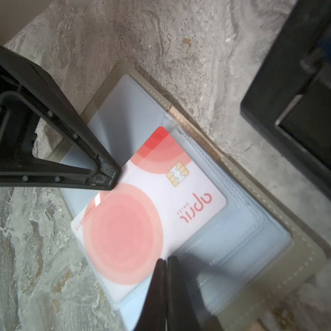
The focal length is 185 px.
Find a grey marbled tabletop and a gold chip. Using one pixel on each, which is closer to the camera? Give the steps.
Grey marbled tabletop: pixel (170, 43), depth: about 13.0 cm
Gold chip: pixel (177, 173), depth: about 10.3 cm
Compare the depths: 10.3 < 13.0
Closer: gold chip
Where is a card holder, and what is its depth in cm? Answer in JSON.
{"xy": [305, 258], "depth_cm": 7.7}
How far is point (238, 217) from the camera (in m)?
0.088
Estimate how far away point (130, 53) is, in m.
0.144
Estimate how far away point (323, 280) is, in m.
0.077
